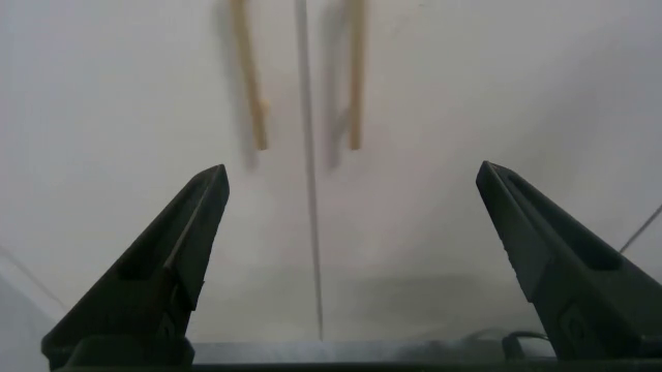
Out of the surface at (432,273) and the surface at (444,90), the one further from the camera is the surface at (432,273).
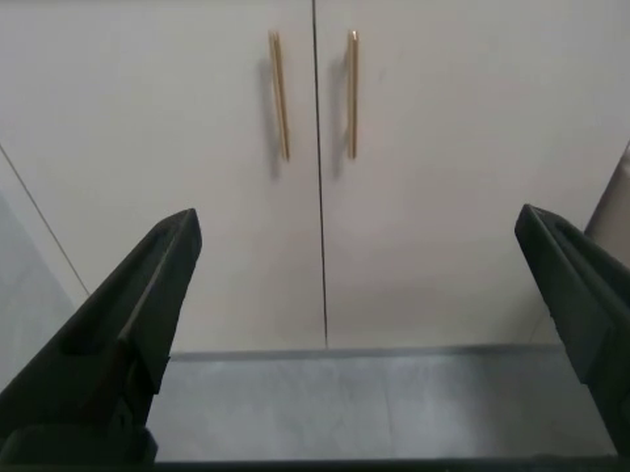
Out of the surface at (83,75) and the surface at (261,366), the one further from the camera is the surface at (261,366).
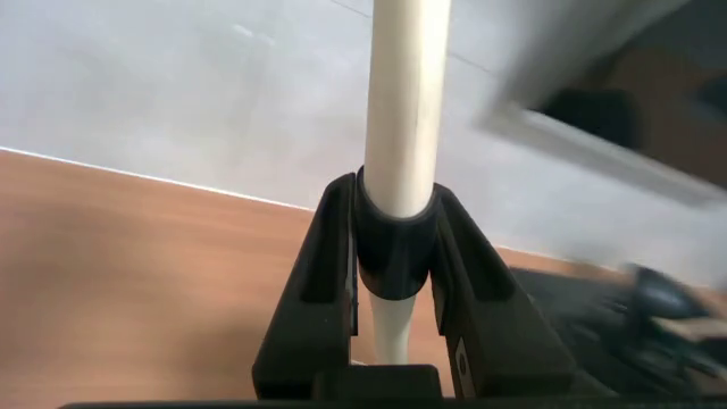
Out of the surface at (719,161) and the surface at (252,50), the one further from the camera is the surface at (719,161).
